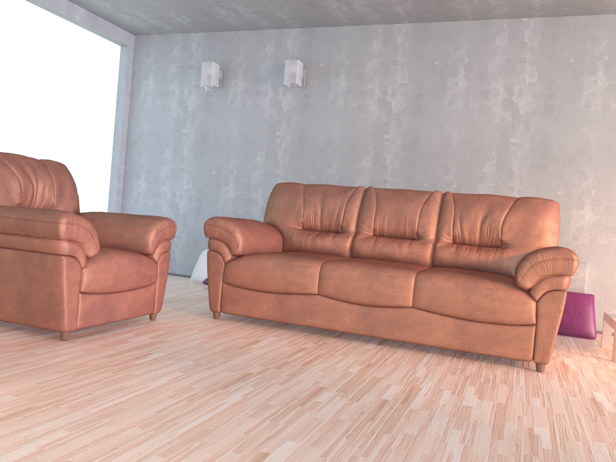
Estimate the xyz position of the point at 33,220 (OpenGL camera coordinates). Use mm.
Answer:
(-1284, 47, -2604)

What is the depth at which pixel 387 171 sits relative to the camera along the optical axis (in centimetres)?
492

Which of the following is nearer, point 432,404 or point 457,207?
point 432,404

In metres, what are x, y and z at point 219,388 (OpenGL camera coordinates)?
(-0.35, -0.61, -2.17)

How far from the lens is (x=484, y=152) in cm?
463

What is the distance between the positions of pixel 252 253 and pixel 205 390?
5.15 ft

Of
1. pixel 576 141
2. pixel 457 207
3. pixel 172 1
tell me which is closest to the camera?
pixel 457 207

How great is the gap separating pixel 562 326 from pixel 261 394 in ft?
9.16

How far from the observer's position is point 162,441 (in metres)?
1.63

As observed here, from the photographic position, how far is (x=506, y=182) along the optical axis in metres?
4.56

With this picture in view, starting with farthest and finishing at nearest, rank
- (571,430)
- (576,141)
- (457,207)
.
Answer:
1. (576,141)
2. (457,207)
3. (571,430)

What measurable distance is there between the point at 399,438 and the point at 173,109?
4.66 metres

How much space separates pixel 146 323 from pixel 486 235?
2.20 meters

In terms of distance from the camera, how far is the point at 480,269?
139 inches

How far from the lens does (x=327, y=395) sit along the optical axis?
220cm

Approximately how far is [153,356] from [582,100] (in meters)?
3.75

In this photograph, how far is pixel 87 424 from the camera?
171cm

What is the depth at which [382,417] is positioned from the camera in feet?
6.56

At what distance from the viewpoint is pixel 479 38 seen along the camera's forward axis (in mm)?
4654

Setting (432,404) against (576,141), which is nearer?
(432,404)

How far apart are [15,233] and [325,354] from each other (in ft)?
5.33

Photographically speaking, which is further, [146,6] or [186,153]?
[186,153]

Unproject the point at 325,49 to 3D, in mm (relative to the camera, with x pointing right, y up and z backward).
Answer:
(165, 1675, -5137)
